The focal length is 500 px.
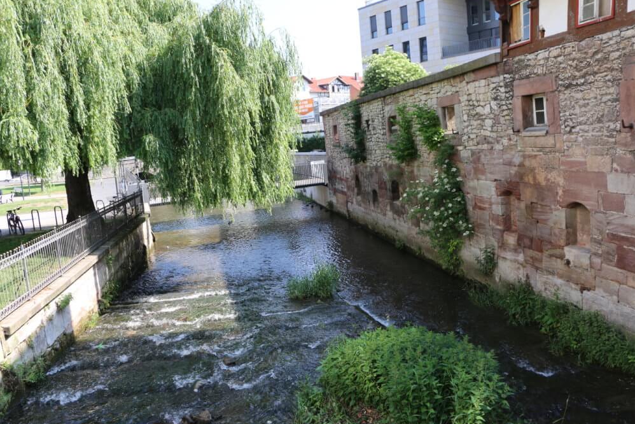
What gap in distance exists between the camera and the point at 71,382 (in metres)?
7.96

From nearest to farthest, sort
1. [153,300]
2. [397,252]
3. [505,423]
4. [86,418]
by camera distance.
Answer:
1. [505,423]
2. [86,418]
3. [153,300]
4. [397,252]

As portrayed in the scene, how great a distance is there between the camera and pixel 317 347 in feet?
29.3

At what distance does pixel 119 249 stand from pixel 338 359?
8920mm

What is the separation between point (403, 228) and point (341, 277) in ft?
11.9

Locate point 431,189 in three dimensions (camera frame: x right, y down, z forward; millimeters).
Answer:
(2921, -581, 12894)

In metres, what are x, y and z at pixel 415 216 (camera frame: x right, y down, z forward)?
(2.70, 0.13, 13.78)

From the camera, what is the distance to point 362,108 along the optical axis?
18.6 metres

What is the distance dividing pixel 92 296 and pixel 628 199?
10478 millimetres

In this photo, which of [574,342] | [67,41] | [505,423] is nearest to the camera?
[505,423]

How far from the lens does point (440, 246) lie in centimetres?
1290

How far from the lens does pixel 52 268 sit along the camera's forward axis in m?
9.37

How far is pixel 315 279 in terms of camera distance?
39.4 feet

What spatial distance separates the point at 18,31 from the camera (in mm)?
9723

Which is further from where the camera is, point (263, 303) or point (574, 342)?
point (263, 303)

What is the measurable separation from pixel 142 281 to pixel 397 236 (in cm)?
808

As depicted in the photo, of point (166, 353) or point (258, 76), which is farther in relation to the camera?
point (258, 76)

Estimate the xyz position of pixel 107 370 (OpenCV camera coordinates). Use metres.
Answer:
(-3.54, 2.66, 8.42)

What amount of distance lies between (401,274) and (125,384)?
25.1ft

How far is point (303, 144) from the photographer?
130ft

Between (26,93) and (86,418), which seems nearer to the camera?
(86,418)

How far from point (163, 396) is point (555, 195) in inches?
296

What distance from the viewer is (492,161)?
10.8 meters
